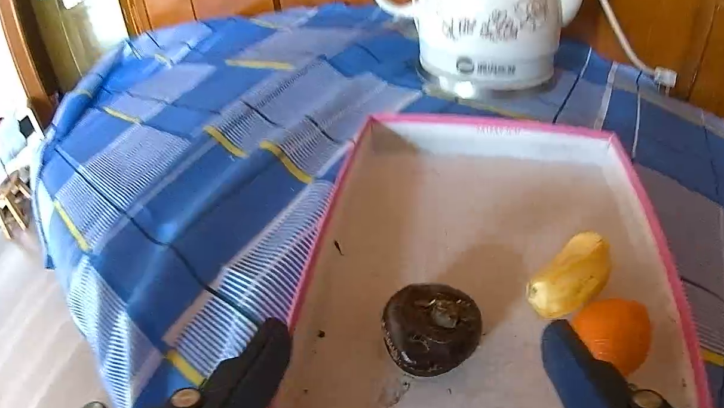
| width (the dark brown fruit at pixel (429, 323)) (centimetres) | 4.3 |
| farther of the dark brown fruit at pixel (429, 323) and the white kettle at pixel (489, 10) | white kettle |
| the orange fruit at pixel (612, 328) camera depth (centimetres) | 13.0 |
| straight-line distance the dark brown fruit at pixel (429, 323) to the white kettle at pixel (489, 10) (centimetres) | 26.1 |
